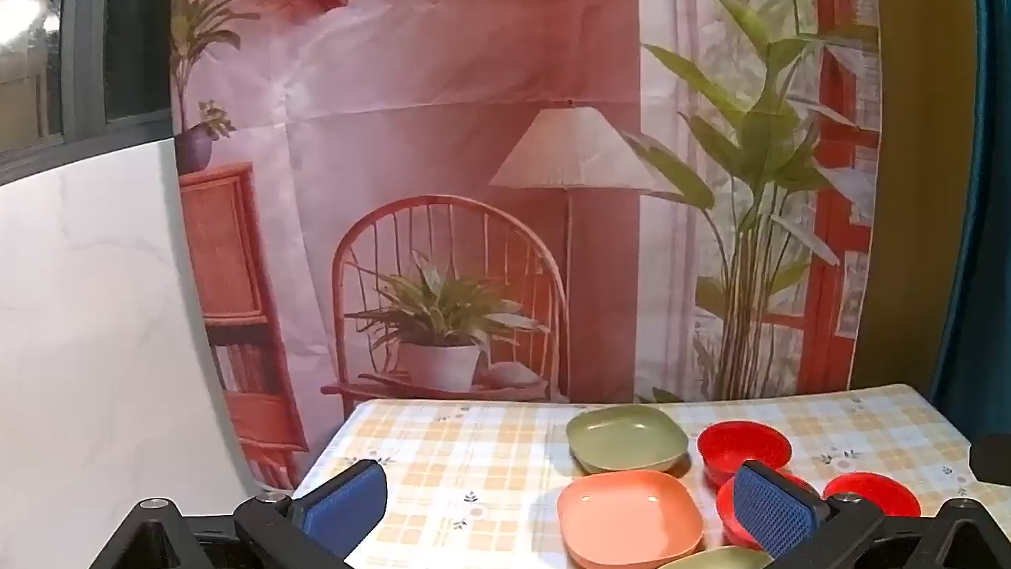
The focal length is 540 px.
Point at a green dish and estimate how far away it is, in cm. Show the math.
Position in the image: (634, 434)
Endpoints: (569, 441), (687, 436)
Span in the image = √((687 − 569)² + (441 − 436)²) = 118 px
True span ≈ 15.9 cm
Depth = focal length × true span ÷ span in the image = 540 × 15.9 ÷ 118 = 72.8 cm
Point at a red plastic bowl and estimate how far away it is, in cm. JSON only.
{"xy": [882, 486], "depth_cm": 52.5}
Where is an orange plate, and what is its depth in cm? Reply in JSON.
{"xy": [630, 522], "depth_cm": 57.7}
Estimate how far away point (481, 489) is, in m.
0.649
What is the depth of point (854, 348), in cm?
84.9
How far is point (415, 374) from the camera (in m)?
0.949
